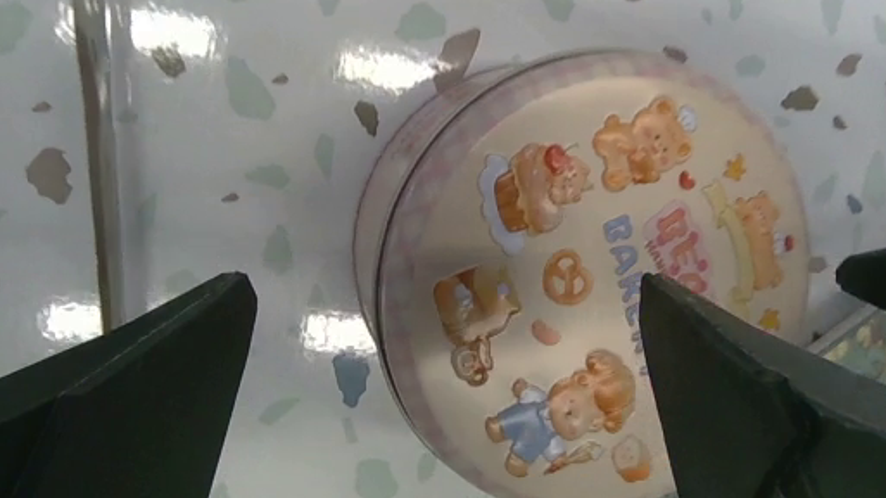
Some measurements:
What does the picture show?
It shows a decorated round tin on a speckled surface, seen between two dark gripper fingers.
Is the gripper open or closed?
The gripper is open.
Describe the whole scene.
A round, cream-coloured tin with raised cartoon bears, a child figure and baked goods on its lid sits on a white speckled surface. Two dark gripper fingers reach in from the lower left and lower right. A clear, shiny edge runs down the left side, and part of another object shows at the right edge.
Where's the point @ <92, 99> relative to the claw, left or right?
left
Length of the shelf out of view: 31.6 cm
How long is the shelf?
31.6 cm
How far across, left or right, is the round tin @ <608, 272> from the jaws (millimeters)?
right: 43
